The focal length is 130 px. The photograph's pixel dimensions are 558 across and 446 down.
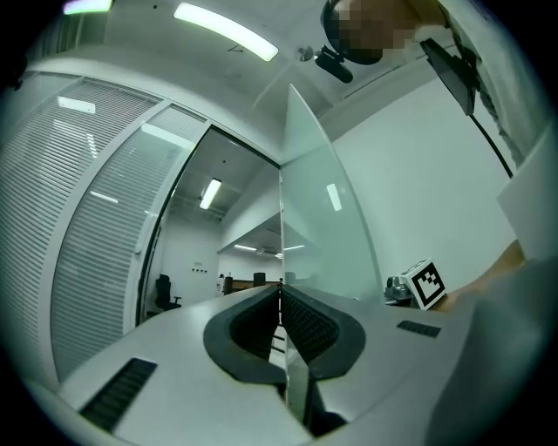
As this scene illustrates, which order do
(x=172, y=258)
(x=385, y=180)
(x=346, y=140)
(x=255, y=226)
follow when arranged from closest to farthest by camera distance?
(x=385, y=180), (x=346, y=140), (x=255, y=226), (x=172, y=258)

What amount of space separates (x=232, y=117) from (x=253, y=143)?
1.375ft

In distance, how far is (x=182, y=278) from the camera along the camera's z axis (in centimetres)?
335.8

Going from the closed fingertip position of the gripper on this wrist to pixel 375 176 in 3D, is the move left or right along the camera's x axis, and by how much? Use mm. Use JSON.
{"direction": "right", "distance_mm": 794}

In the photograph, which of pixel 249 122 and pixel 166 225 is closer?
pixel 249 122

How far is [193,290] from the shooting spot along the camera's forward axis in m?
3.44

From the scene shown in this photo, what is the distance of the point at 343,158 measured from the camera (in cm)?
120.3

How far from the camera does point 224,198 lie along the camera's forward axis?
3.94 meters

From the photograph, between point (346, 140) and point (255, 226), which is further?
point (255, 226)

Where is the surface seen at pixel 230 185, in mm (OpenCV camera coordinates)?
(-1366, -1039, 3556)

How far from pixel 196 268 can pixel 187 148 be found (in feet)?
13.73

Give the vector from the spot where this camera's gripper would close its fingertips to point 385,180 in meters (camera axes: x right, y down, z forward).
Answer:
(0.826, -0.371, 0.724)

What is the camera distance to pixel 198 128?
83.6cm

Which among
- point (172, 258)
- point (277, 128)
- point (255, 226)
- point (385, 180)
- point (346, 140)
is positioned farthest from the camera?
point (172, 258)

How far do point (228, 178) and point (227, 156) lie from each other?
67.3 centimetres

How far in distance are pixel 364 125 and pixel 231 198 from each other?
12.375ft

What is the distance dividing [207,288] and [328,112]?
5655 millimetres

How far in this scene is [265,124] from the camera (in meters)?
1.65

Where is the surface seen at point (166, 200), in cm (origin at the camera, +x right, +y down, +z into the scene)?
(-57.3, -10.6, 55.3)

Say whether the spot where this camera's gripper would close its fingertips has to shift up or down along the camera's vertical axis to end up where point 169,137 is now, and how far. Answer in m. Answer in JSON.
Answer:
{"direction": "up", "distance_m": 0.625}

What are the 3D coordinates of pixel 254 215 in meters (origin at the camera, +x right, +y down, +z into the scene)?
(-0.518, -0.124, 2.756)

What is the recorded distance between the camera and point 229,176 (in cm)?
332.3

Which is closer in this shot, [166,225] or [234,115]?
[234,115]

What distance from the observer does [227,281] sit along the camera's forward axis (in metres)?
2.84

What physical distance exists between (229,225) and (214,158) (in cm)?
191.9

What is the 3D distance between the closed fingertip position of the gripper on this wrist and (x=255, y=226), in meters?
2.52

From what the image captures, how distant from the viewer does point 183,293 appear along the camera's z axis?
3210 millimetres
